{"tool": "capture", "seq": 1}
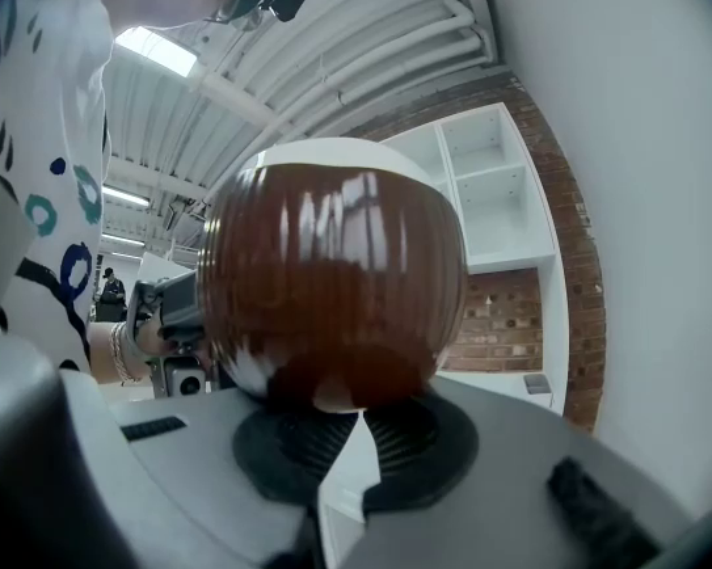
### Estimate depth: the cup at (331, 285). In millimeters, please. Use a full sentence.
The estimated depth of the cup at (331, 285) from the camera is 54 mm.

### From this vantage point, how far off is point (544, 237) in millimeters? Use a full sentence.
The distance from the camera to point (544, 237) is 474 mm.

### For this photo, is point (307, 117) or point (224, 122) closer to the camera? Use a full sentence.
Between point (224, 122) and point (307, 117), the nearer to the camera turns out to be point (307, 117).

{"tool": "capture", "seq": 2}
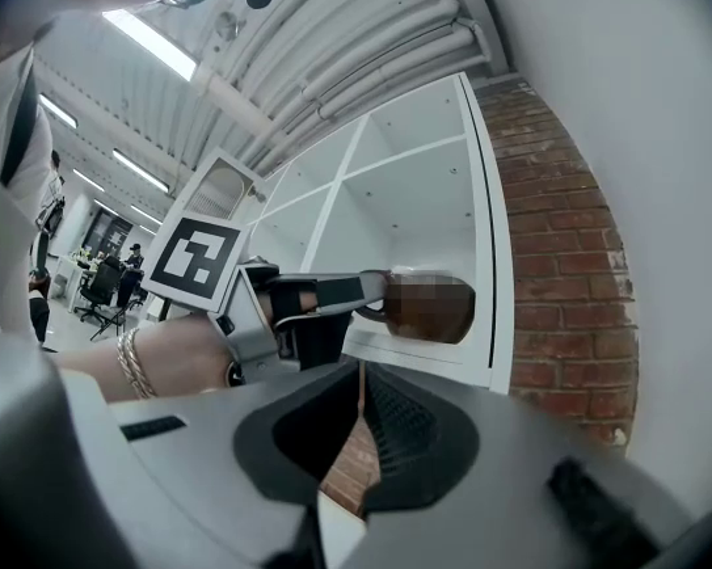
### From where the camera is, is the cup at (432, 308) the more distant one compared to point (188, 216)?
Yes.

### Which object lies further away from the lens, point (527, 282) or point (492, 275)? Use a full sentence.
Between point (527, 282) and point (492, 275), the object deeper in the scene is point (527, 282).

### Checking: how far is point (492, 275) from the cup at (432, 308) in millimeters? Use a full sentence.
The distance separating point (492, 275) and the cup at (432, 308) is roughly 65 mm.

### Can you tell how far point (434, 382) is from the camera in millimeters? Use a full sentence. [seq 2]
The camera's distance to point (434, 382) comes out to 83 mm.

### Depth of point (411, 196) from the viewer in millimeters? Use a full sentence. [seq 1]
The z-distance from the camera to point (411, 196) is 60 mm.

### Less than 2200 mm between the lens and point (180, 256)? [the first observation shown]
No.

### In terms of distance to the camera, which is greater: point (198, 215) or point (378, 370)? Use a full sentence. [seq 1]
Out of point (198, 215) and point (378, 370), the one further from the camera is point (198, 215).

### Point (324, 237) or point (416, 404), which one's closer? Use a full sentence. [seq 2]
Point (416, 404) and point (324, 237) differ in depth, and the closer of them is point (416, 404).

